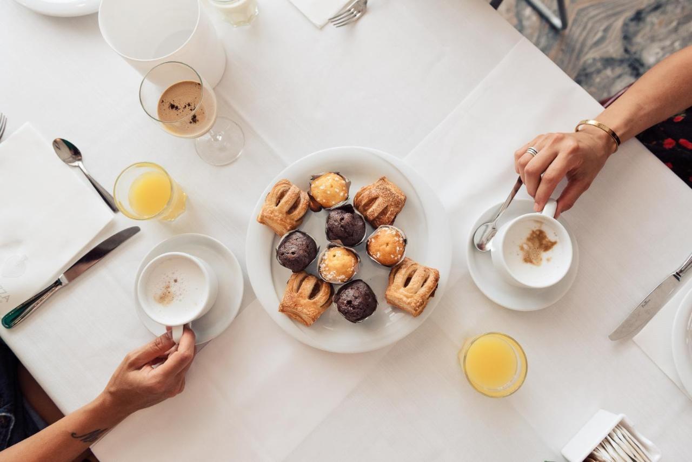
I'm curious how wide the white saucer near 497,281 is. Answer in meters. 0.144 meters.
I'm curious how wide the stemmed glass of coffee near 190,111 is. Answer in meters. 0.078 meters.
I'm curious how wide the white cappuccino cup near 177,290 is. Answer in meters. 0.096 meters.
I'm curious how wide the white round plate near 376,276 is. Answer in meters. 0.269 meters.
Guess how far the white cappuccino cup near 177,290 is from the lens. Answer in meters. 0.821 meters.
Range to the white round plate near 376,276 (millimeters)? 827 millimeters.
